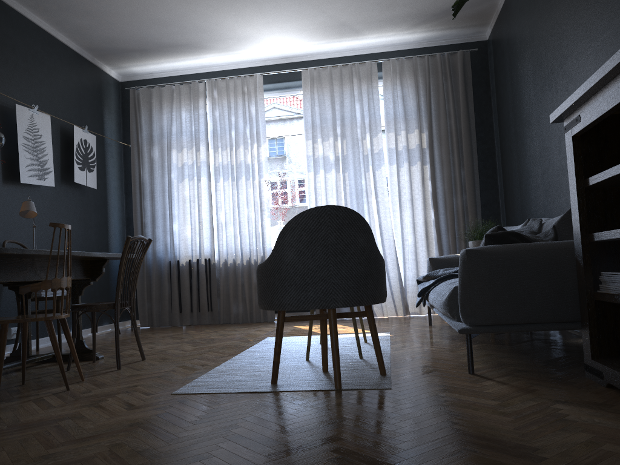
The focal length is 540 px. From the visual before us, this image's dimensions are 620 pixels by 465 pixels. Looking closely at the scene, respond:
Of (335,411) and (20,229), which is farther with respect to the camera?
(20,229)

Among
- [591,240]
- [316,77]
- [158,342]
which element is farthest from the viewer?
[316,77]

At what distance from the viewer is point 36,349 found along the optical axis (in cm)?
441

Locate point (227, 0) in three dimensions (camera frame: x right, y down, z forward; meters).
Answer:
(-0.74, -2.16, 4.83)

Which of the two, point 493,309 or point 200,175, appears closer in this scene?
point 493,309

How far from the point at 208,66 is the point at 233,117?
760 millimetres

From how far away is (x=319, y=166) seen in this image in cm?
591

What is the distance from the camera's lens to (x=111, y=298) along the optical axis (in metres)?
5.96

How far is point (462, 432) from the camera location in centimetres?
166

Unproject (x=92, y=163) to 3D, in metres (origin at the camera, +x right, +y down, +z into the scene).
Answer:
(-2.25, -0.81, 5.55)

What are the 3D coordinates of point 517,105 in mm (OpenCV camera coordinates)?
(1858, -1210, 4797)

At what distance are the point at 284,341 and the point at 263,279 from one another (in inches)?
66.7

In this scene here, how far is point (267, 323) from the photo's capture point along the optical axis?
18.8ft

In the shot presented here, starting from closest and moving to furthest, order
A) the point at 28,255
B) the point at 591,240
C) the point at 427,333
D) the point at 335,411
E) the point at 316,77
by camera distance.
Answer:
the point at 335,411
the point at 591,240
the point at 28,255
the point at 427,333
the point at 316,77

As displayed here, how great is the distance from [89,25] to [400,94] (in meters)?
3.20

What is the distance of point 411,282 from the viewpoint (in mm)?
5710

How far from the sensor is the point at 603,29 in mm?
2919

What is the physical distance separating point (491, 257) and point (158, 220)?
453cm

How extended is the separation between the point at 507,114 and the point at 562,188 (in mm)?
1682

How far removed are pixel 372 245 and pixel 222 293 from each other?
3.73 meters

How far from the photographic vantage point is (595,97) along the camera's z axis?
6.65ft

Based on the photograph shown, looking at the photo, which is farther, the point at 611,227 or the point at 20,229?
the point at 20,229

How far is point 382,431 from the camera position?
172cm
